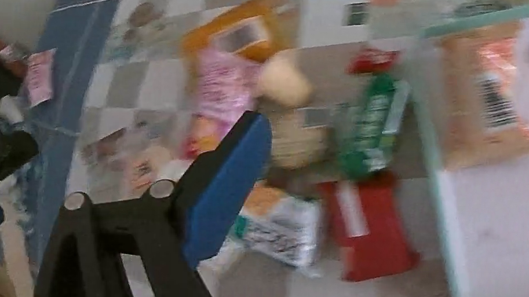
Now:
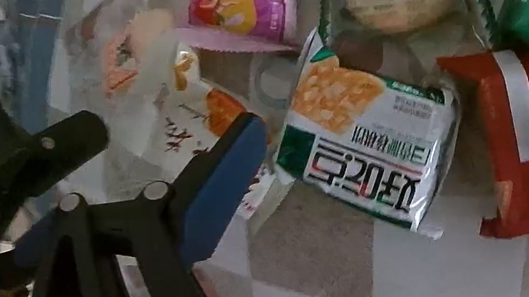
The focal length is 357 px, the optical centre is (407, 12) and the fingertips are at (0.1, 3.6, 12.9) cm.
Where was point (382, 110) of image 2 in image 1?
[283, 207]
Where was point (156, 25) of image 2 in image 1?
[164, 156]
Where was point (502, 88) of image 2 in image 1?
[342, 198]
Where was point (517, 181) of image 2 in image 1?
[353, 247]
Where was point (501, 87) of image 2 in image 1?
[342, 198]
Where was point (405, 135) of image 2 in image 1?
[294, 220]
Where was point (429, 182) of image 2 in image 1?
[308, 245]
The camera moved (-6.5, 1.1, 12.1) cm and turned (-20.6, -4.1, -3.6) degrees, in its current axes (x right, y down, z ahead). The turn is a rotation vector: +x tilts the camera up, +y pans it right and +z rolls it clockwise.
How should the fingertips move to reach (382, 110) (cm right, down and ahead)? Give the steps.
Same point in image 1: (283, 207)
Lens distortion: too large to triangulate
Depth ~ 12.3 cm
Right of the camera = (x - centre x) * depth / focal length = (382 - 407) * 12.3 / 357 = -0.9 cm
Down from the camera = (y - centre y) * depth / focal length = (110 - 12) * 12.3 / 357 = 3.4 cm
From the fingertips = (right, down, depth) - fingertips = (-0.9, 3.4, 12.3) - (0.1, 3.6, 12.9) = (-1.0, -0.2, -0.6) cm
If I closed now, would that point be between the fingertips? yes
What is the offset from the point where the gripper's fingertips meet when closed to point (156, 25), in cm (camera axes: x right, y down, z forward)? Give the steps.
Same point in image 1: (164, 156)
Lens distortion: too large to triangulate
Depth ~ 14.4 cm
Right of the camera ~ -12.4 cm
Down from the camera ~ 0.6 cm
From the fingertips = (right, down, depth) - fingertips = (-12.4, 0.6, 14.4) - (0.1, 3.6, 12.9) = (-12.5, -3.0, 1.5) cm
If I closed now, would that point be between the fingertips? no
